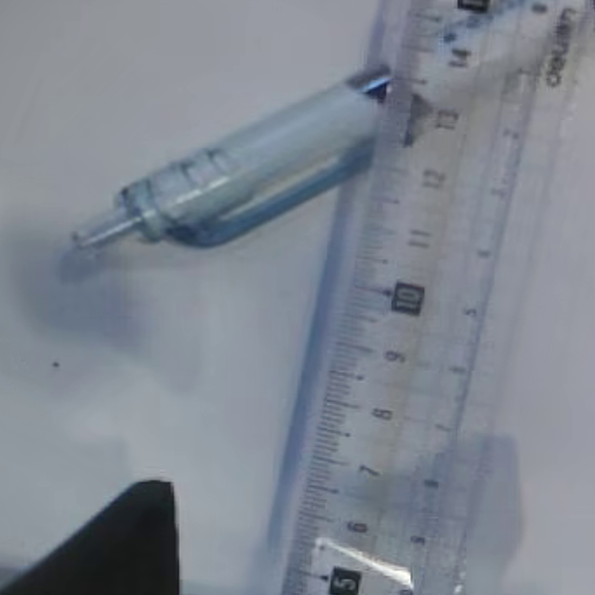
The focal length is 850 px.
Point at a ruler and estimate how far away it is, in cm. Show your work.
Location: (430, 247)
Opposite edges: (310, 343), (497, 386)
Span in pixels = √((497 - 310)² + (386 - 343)²) = 192 px
True span ≈ 3.4 cm
Depth = focal length × true span / span in pixels = 850 × 3.4 / 192 = 15.1 cm
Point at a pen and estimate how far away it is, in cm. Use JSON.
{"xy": [211, 195], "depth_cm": 14.2}
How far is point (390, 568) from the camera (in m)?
0.145
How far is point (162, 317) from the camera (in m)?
0.153
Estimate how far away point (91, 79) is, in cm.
15.0
